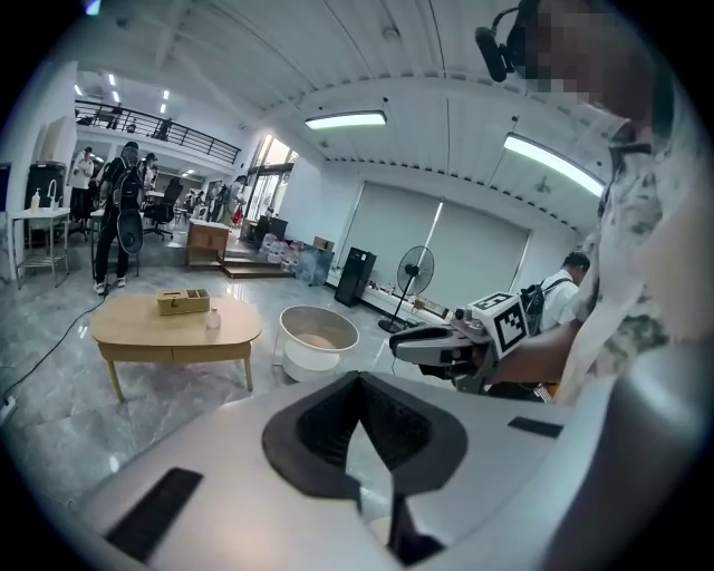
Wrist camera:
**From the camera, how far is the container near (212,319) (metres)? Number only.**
0.77

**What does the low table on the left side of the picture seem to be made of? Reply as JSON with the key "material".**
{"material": "wood"}

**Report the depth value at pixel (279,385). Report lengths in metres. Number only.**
1.12

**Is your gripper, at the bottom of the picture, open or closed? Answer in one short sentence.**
Its jaws touch or nearly touch at the tips, so it looks closed.

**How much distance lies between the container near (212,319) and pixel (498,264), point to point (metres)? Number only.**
4.10

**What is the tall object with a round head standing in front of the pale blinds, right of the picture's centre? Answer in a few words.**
A black standing fan

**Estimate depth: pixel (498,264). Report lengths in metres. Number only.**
2.72

